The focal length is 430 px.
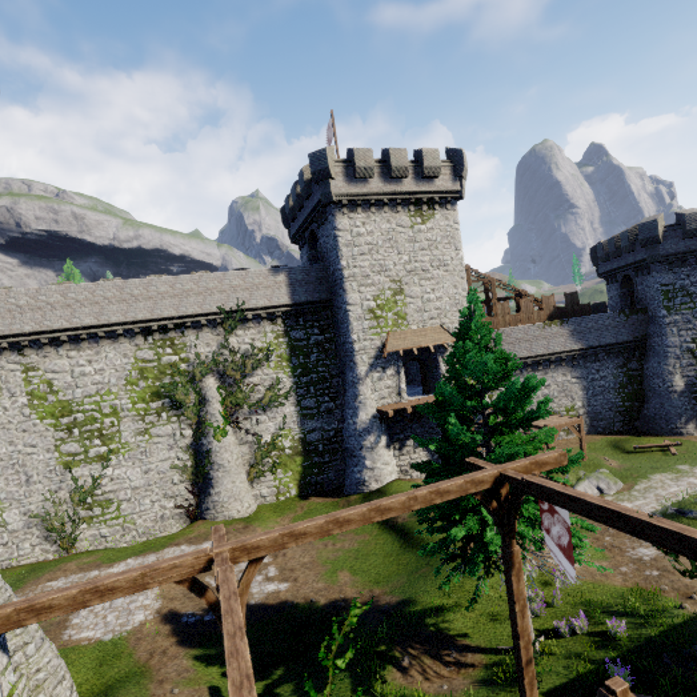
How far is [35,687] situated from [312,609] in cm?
943

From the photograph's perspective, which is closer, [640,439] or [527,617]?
[527,617]

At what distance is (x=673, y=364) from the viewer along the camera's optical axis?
110ft

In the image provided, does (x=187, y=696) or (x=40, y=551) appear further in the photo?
(x=40, y=551)

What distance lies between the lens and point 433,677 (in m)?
12.2

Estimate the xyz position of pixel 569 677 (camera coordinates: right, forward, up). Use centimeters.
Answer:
(607, 1116, -904)

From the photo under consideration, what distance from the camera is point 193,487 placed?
91.2ft

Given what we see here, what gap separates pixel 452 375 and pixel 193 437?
68.9 ft

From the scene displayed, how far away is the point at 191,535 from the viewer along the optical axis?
2514cm

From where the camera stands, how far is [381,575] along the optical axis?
19.5 meters

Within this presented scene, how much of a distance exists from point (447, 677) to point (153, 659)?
1054 cm

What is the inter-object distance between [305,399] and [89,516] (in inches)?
604

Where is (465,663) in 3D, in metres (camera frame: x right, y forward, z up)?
(3.66, 12.73, -9.82)

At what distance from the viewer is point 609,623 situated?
1285cm

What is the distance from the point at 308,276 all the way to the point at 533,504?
2246 centimetres

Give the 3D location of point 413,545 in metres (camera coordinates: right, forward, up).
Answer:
(3.31, 21.07, -10.03)

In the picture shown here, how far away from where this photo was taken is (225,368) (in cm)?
2859

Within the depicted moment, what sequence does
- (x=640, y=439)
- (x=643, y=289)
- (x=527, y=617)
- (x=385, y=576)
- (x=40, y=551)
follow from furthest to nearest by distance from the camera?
(x=643, y=289) > (x=640, y=439) > (x=40, y=551) > (x=385, y=576) > (x=527, y=617)

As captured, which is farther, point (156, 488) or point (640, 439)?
point (640, 439)

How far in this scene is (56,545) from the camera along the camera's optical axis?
2526 cm

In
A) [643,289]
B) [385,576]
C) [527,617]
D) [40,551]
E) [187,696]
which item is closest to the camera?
[527,617]

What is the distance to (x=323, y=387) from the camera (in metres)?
31.2

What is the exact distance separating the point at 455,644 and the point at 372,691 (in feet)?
11.7
